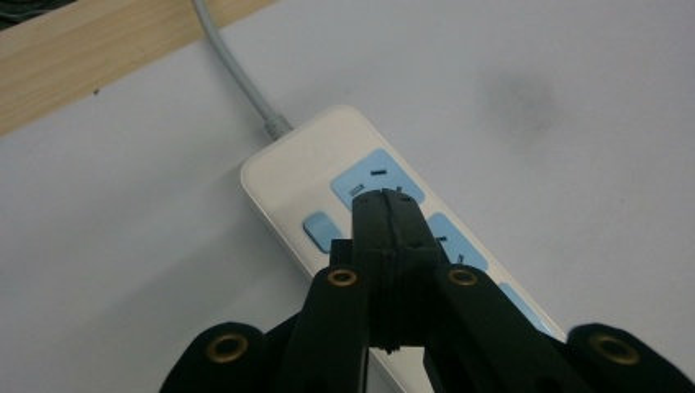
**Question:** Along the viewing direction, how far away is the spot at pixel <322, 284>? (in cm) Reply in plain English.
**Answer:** About 6.9 cm from the camera.

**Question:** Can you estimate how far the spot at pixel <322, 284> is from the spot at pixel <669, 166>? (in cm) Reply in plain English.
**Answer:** It comes to 26.9 cm.

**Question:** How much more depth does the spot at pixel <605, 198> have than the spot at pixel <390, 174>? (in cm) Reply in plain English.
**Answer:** Looks like 4.5 cm.

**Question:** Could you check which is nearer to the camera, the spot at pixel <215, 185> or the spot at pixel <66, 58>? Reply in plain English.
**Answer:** The spot at pixel <215, 185>, it seems.

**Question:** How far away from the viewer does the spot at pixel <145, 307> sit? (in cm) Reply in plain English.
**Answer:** Somewhere near 16.6 cm.

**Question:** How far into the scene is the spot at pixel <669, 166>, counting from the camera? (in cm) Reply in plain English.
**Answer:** The depth is 22.9 cm.

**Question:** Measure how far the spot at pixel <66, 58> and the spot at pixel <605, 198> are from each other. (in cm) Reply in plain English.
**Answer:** Best guess: 35.3 cm.

